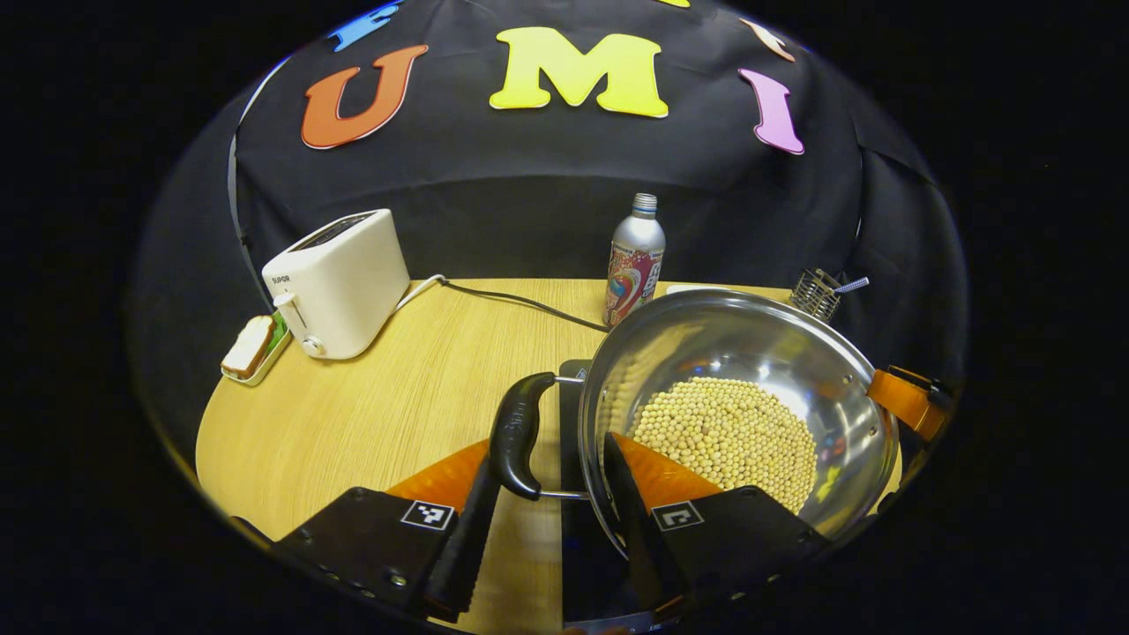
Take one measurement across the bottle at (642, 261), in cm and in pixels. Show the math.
True size ≈ 5.7 cm
Endpoints: (609, 257), (661, 264)
Size in the image = √((661 - 609)² + (264 - 257)²) = 52 px
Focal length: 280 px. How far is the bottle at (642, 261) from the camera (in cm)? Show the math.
Depth = focal length · true size / size in the image = 280 · 5.7 / 52 = 30.7 cm
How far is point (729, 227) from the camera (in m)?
0.507
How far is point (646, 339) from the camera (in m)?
0.203
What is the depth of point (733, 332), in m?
0.224
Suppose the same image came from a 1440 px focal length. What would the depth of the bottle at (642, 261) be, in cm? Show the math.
Depth = focal length · true size / size in the image = 1440 · 5.7 / 52 = 157.8 cm
